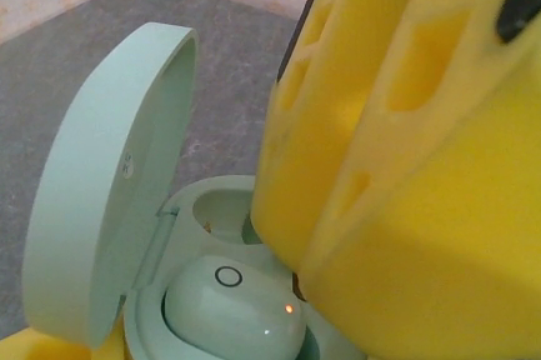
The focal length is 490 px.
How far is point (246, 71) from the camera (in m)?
0.687
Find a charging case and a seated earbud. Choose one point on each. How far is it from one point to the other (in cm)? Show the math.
Charging case: pixel (110, 166), depth ~ 5.4 cm
Seated earbud: pixel (226, 308), depth ~ 7.0 cm
Difference in the image plane ~ 2.5 cm
Depth difference = 7.0 - 5.4 = 1.6 cm
Total distance = sqrt(difference in the image plane**2 + depth difference**2) = sqrt(2.5**2 + 1.6**2) = 3.0 cm
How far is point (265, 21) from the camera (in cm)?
80.5
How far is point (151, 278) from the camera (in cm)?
7.9
